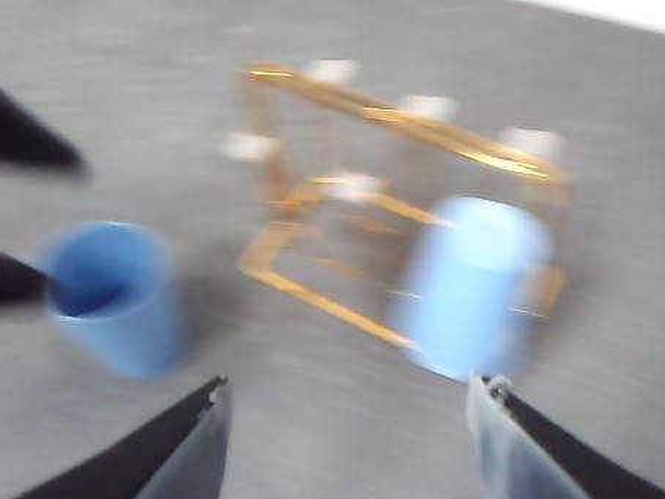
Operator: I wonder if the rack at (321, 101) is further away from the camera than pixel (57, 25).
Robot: No.
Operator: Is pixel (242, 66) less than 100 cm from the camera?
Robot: Yes.
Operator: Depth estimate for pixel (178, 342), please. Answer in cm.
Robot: 51.3 cm.
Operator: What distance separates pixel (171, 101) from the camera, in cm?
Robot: 70.9 cm.
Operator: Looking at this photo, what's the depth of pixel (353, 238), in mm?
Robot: 580 mm.
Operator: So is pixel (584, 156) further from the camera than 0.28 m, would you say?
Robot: Yes.
